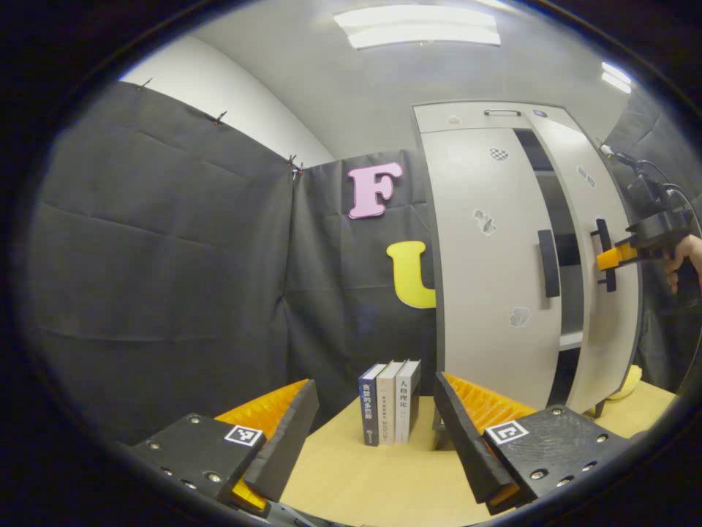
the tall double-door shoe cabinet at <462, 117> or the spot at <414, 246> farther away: The spot at <414, 246>
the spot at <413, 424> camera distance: 51.8 cm
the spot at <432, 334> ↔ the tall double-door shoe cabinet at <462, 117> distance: 90.5 cm
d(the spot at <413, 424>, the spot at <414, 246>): 78.4 cm
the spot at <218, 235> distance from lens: 76.6 cm
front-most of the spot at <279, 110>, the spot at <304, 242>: The spot at <304, 242>
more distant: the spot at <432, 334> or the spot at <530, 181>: The spot at <432, 334>
